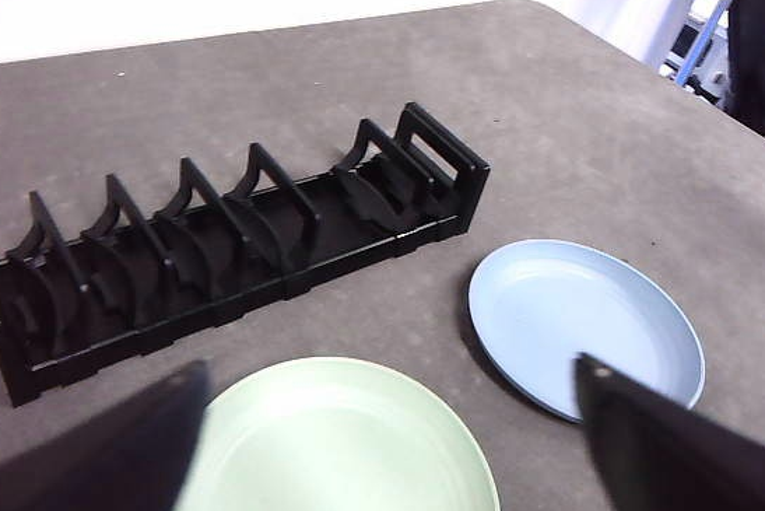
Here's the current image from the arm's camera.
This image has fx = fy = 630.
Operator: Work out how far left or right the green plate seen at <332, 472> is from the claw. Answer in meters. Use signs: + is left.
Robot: 0.039
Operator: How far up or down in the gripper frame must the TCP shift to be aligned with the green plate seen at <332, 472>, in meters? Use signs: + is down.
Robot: 0.208
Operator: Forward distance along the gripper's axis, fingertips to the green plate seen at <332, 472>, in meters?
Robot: 0.220
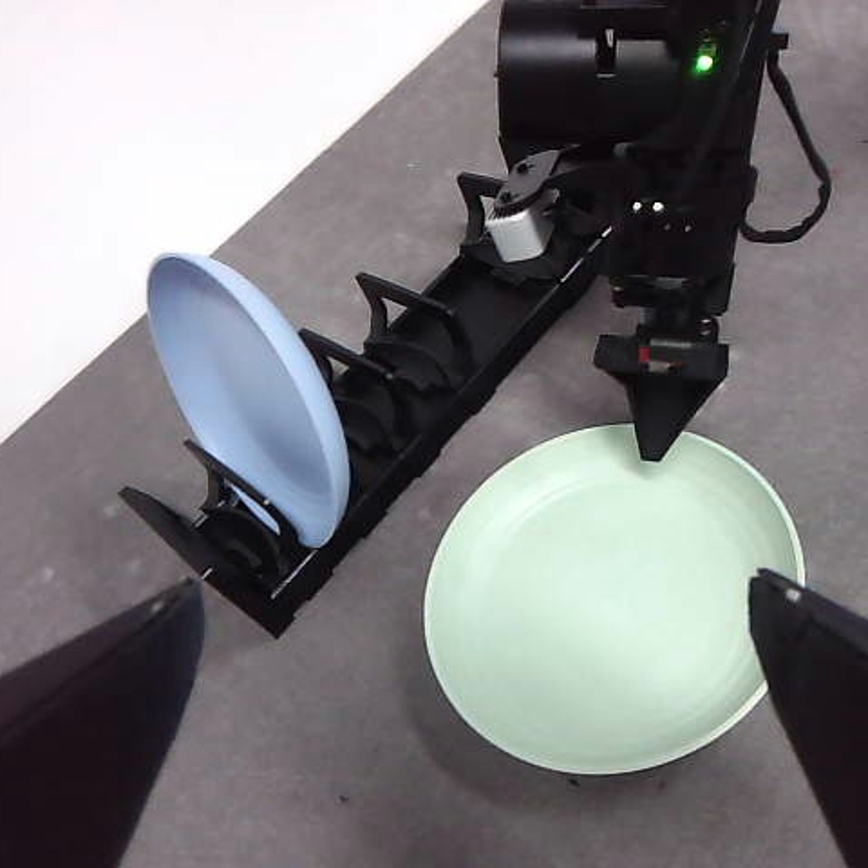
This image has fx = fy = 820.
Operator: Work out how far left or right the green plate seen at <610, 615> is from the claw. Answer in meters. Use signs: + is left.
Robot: -0.071
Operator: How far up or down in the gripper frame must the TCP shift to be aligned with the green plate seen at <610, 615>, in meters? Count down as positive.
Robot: 0.174
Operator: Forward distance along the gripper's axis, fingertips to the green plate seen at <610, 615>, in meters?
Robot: 0.265
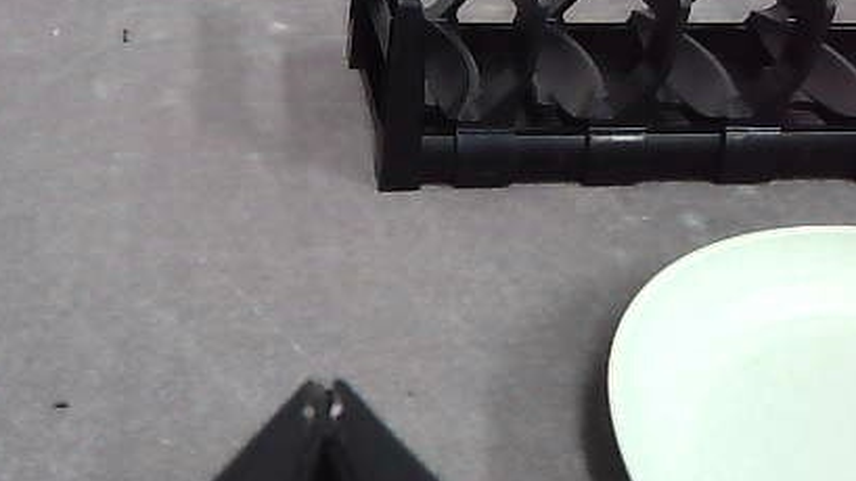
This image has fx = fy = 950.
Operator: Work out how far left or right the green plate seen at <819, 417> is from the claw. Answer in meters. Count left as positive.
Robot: -0.143
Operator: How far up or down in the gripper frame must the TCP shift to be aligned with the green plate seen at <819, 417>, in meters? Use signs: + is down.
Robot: 0.078
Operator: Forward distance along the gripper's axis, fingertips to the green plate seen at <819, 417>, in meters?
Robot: 0.124
